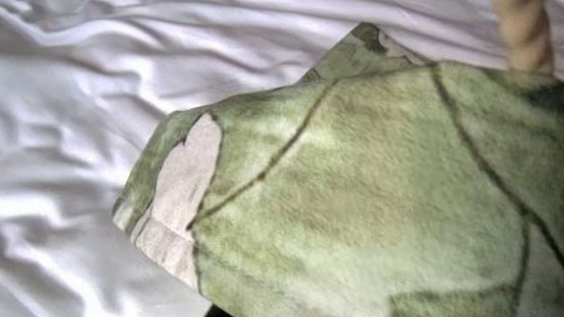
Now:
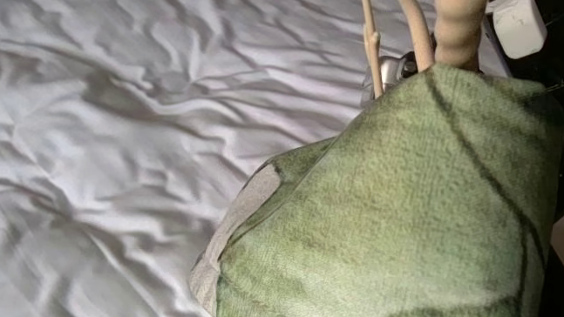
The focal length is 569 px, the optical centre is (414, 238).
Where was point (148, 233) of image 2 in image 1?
[39, 218]
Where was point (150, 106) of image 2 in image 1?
[30, 36]
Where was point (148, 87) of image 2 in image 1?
[25, 9]
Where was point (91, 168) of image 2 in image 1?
out of view
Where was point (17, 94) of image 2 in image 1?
out of view
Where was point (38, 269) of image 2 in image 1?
out of view
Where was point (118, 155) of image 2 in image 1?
out of view
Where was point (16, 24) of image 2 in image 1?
out of view
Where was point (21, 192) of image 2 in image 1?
out of view
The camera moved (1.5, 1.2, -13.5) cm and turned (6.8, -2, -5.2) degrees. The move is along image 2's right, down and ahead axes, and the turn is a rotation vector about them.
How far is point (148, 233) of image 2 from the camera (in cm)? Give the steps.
In image 1: (39, 218)
Lens distortion: small
With the camera's turn undone = (39, 218) rotated by (-6.8, 2, 5.2) degrees = (67, 253)
Disparity in x = 67 - 148 = -81 px
Pixels from centre = 67 - 414 = -347 px
Depth = (focal length · move right - pixels from centre · move ahead) / disparity = (569 · 1.5 - (-347) · (-13.5)) / (-81) = (853.5 - 4684.5) / (-81) = -3831 / (-81) = 47.3 cm
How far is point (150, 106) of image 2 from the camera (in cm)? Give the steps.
In image 1: (30, 36)
Lens distortion: small
With the camera's turn undone = (30, 36) rotated by (-6.8, 2, 5.2) degrees = (87, 82)
Disparity in x = 87 - 150 = -63 px
Pixels from centre = 87 - 414 = -327 px
Depth = (focal length · move right - pixels from centre · move ahead) / disparity = (569 · 1.5 - (-327) · (-13.5)) / (-63) = (853.5 - 4414.5) / (-63) = -3561 / (-63) = 56.5 cm
